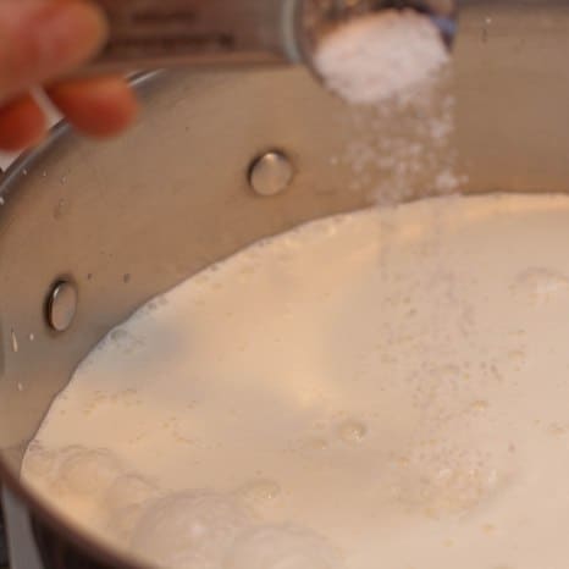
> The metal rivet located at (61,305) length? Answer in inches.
I'd guess 0.5 in.
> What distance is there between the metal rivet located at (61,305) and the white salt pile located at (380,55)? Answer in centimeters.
I get 11.0 cm.
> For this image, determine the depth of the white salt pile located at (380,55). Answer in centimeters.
Around 40.1 cm.
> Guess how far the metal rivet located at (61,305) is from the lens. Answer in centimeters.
Approximately 46.4 cm.
